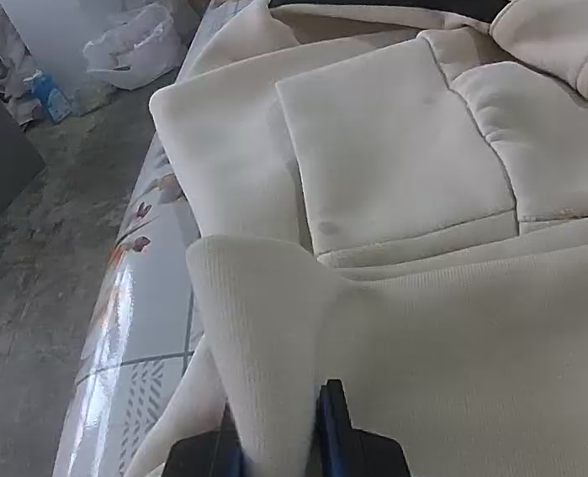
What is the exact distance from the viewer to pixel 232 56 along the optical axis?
256mm

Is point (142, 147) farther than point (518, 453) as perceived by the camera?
Yes

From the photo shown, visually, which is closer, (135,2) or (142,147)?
(142,147)

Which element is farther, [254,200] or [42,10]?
[42,10]

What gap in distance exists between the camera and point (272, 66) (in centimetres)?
23.7

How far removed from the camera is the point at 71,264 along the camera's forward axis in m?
1.032

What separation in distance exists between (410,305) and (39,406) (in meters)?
0.867

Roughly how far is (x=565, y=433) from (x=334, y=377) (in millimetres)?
59

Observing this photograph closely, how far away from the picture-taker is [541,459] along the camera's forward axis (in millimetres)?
101

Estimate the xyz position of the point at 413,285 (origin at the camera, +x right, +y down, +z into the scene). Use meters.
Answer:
(0.032, 0.012, 0.134)

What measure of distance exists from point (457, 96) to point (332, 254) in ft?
0.264

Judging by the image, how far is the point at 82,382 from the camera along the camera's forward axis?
18.3 cm

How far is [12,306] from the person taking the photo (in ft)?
3.283

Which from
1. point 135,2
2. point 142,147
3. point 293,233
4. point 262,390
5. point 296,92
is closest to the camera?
point 262,390

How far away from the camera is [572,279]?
121mm

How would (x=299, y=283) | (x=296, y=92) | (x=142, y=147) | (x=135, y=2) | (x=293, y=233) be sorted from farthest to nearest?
1. (x=135, y=2)
2. (x=142, y=147)
3. (x=296, y=92)
4. (x=293, y=233)
5. (x=299, y=283)

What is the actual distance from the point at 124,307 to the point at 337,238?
93 millimetres

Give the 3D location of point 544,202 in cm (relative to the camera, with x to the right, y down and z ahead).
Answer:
(7.3, -1.1, 13.8)

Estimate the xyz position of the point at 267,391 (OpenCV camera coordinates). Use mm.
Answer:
(-5, 29, 96)

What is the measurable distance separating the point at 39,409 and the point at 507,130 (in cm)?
88.3

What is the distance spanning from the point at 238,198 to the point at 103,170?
1.166m

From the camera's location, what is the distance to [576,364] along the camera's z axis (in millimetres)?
110

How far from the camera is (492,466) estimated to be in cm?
10.4
